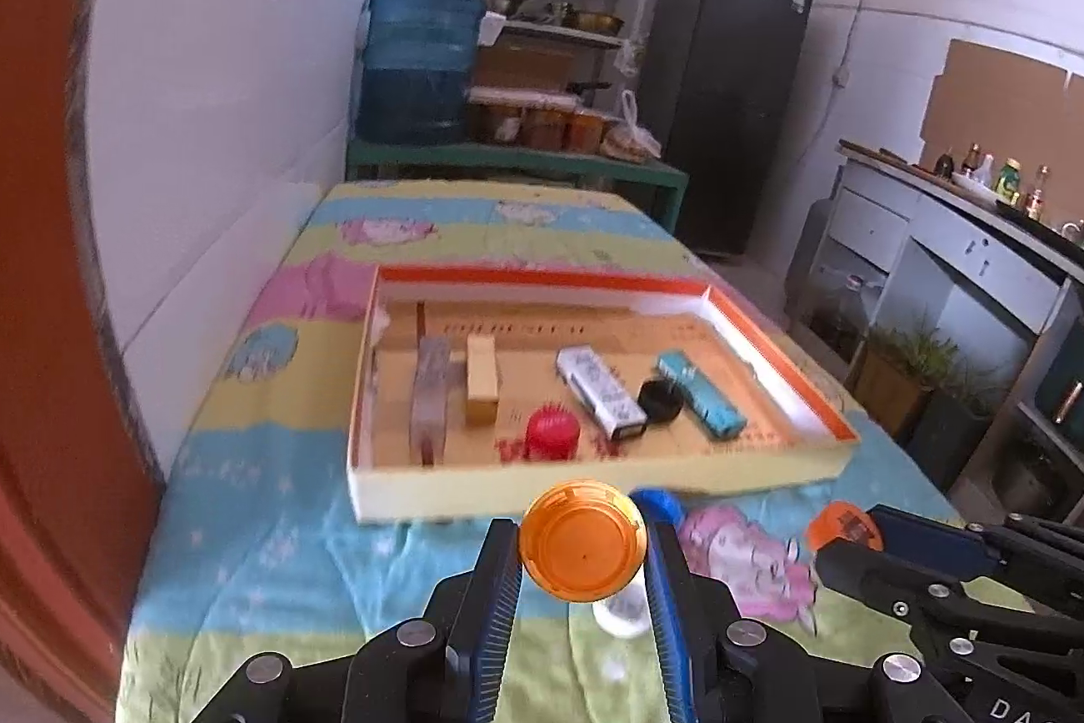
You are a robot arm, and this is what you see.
What width must the gripper clear to close on the orange lid near <584, 535>? [mm] No need to be exact. Just the number. Answer: 31
How do the orange lid near <584, 535> and the orange-rimmed shallow box compare, which is closer to the camera? Answer: orange lid
So how far is the orange lid near <584, 535> from the orange-rimmed shallow box near <700, 317>? [mm] No need to be exact. Just the number. Answer: 380
